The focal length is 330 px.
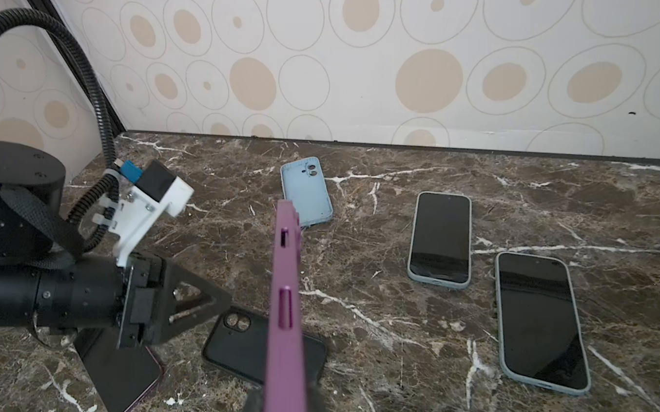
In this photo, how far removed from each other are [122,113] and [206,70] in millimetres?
316

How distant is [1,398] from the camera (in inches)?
14.23

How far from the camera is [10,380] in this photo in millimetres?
376

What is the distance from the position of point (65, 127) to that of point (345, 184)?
0.686 meters

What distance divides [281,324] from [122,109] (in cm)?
92.1

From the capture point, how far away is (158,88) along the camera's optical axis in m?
0.725

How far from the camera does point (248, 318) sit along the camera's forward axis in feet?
1.370

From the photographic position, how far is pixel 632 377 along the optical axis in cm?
35.4

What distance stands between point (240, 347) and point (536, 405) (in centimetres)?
31.4

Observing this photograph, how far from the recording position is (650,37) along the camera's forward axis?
48.7 cm

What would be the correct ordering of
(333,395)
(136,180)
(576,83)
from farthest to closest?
(576,83)
(333,395)
(136,180)

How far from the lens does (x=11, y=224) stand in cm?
17.1

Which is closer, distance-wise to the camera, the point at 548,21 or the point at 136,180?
the point at 136,180

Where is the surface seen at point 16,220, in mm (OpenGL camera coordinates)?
(-189, -8, -172)

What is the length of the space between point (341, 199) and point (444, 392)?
296mm

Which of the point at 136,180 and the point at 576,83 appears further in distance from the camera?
the point at 576,83

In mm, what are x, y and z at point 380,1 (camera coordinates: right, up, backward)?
(72, 289, -523)

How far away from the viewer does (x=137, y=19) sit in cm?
62.1

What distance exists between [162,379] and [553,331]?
1.459 feet

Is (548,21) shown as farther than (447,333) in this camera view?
Yes

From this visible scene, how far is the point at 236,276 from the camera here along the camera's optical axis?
0.465m

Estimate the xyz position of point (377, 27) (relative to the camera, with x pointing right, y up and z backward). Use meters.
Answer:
(0.070, 0.265, -0.548)

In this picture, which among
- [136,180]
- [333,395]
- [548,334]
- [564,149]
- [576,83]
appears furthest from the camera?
[564,149]
